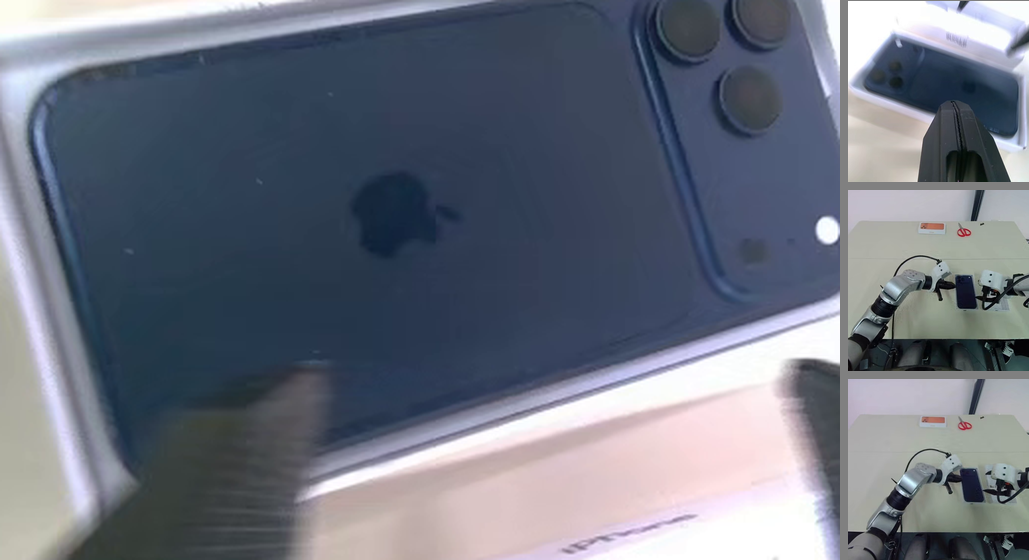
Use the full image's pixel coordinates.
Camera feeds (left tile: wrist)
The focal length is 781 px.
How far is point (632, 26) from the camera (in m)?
0.168
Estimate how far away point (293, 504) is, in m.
0.089
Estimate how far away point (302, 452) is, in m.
0.092
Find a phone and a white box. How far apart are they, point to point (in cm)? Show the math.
Phone: at (403, 214), depth ≈ 15.0 cm
White box: at (16, 195), depth ≈ 13.6 cm
Gap in the image plane ≈ 6.7 cm
Depth gap = 15.0 − 13.6 = 1.4 cm
Total distance = √(gap in the image plane² + depth gap²) = √(6.7² + 1.4²) = 6.8 cm
